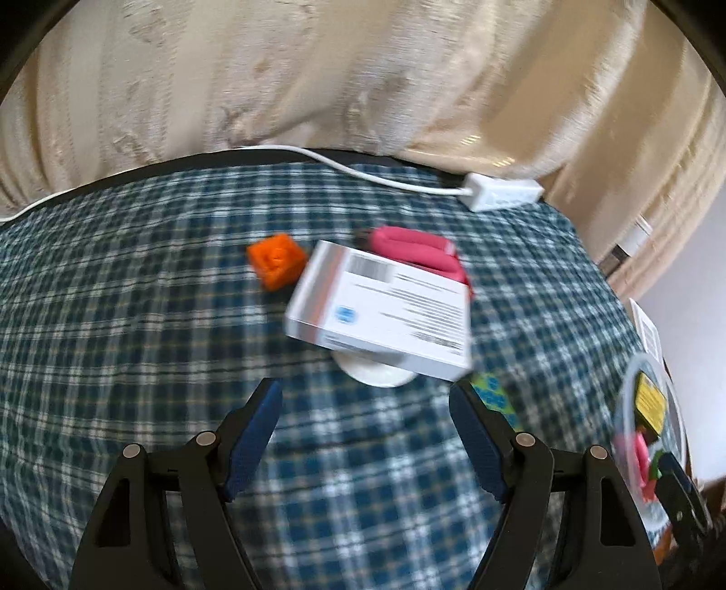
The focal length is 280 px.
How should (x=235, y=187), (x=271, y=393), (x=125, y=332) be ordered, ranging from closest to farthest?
(x=271, y=393)
(x=125, y=332)
(x=235, y=187)

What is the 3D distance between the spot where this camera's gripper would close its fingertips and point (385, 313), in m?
0.04

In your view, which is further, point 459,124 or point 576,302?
point 459,124

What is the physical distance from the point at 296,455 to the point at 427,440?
79mm

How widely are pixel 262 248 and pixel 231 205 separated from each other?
9.6 centimetres

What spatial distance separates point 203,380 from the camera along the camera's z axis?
14.7 centimetres

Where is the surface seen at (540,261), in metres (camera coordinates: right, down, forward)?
(0.225, -0.059, 0.303)

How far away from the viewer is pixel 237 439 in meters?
0.07

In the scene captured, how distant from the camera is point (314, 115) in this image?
0.28m

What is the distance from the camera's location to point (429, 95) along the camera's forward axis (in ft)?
0.76

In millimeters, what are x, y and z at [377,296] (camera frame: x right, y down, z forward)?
(7, -6, 158)

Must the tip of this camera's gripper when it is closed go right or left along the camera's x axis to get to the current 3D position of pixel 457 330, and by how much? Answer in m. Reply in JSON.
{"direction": "right", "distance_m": 0.054}

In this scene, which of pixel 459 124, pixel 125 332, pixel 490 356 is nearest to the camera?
pixel 125 332

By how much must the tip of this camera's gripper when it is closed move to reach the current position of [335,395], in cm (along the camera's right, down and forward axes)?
(-1.7, 1.8, 3.2)

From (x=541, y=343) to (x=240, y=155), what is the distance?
40.3 centimetres

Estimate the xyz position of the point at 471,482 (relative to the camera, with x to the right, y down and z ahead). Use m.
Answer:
(0.068, 0.111, 0.143)

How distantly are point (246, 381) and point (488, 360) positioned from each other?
0.17m

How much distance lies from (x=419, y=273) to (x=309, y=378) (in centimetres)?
9.5

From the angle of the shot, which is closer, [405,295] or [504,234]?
[405,295]

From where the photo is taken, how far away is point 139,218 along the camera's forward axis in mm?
208

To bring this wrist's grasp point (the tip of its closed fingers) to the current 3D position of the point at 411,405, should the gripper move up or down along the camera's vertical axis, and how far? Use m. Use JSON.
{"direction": "down", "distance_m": 0.027}

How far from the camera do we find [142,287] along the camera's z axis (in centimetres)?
16.9

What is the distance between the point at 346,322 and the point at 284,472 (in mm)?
90

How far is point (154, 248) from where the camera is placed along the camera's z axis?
19.3 cm

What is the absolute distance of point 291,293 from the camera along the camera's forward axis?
0.648 ft

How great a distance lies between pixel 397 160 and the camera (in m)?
0.35

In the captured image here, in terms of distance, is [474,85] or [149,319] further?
[474,85]
